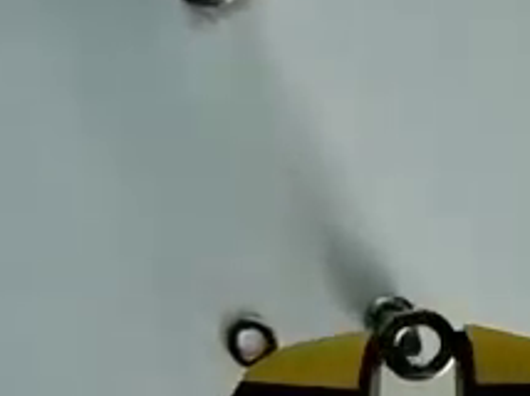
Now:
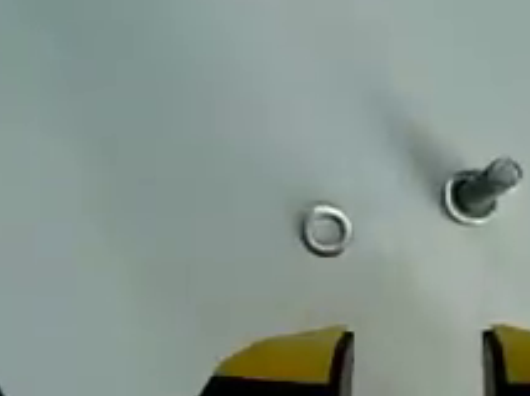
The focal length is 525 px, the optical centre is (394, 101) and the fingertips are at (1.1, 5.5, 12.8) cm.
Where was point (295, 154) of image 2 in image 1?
[227, 257]
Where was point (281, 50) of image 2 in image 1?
[225, 146]
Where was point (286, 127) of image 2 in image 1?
[220, 228]
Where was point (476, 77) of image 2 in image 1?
[426, 194]
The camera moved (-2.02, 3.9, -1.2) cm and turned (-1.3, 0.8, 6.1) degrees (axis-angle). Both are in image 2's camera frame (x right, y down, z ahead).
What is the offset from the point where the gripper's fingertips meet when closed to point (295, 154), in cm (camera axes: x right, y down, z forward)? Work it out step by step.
In image 1: (227, 257)
Lens distortion: too large to triangulate
Depth ≈ 19.2 cm
Right of the camera = (x - centre x) · depth / focal length = (295 - 394) · 19.2 / 525 = -3.6 cm
Down from the camera = (y - centre y) · depth / focal length = (154 - 101) · 19.2 / 525 = 1.9 cm
From the fingertips = (right, down, depth) - fingertips = (-3.6, 1.9, 19.2) - (1.1, 5.5, 12.8) = (-4.7, -3.6, 6.4) cm
Would closing now pinch that exact spot? no
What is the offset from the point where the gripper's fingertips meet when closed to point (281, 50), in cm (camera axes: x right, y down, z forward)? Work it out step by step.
In image 1: (225, 146)
Lens distortion: small
With the camera's turn undone = (225, 146) rotated by (1.3, -0.8, -6.1) degrees = (222, 152)
Shift in y = 152 - 50 = 102 px
Pixels from centre = 152 - 101 = 51 px
Depth = (focal length · move down - pixels from centre · move ahead) / shift = (525 · 3.9 - 51 · (-1.2)) / 102 = (2047.5 - (-61.2)) / 102 = 2108.7 / 102 = 20.7 cm
Right of the camera = (x - centre x) · depth / focal length = (281 - 394) · 20.7 / 525 = -4.5 cm
Down from the camera = (y - centre y) · depth / focal length = (50 - 101) · 20.7 / 525 = -2.0 cm
From the fingertips = (right, down, depth) - fingertips = (-4.5, -2.0, 20.7) - (1.1, 5.5, 12.8) = (-5.6, -7.5, 7.9) cm
Would closing now pinch that exact spot? no
